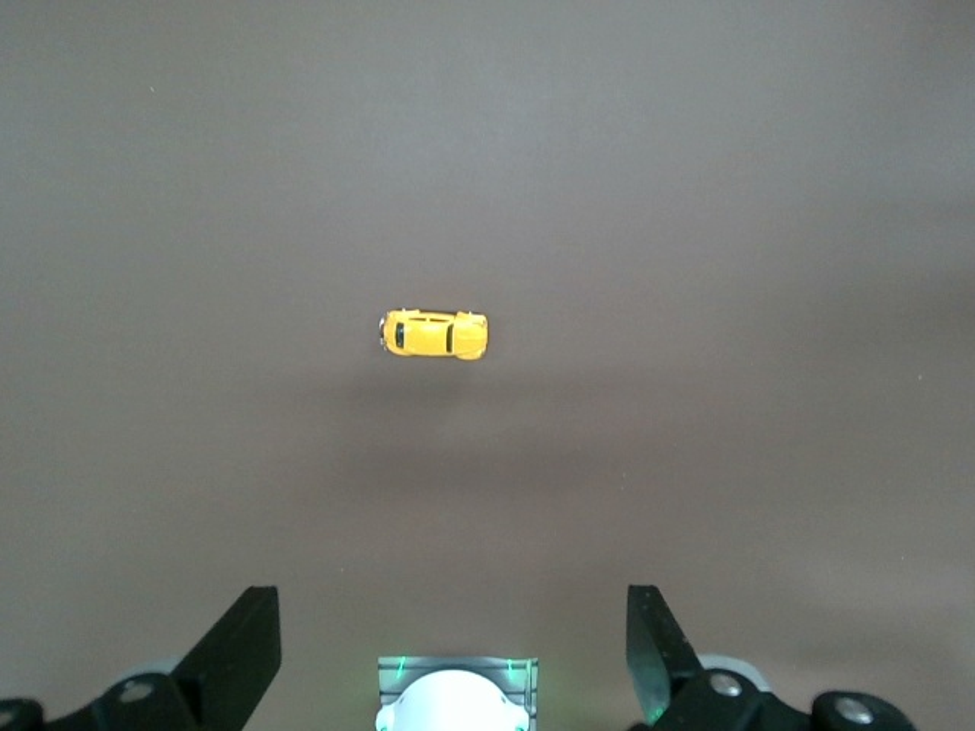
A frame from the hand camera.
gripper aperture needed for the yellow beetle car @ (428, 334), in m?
0.045m.

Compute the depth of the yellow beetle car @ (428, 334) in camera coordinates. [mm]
583mm.

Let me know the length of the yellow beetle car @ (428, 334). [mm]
107mm.

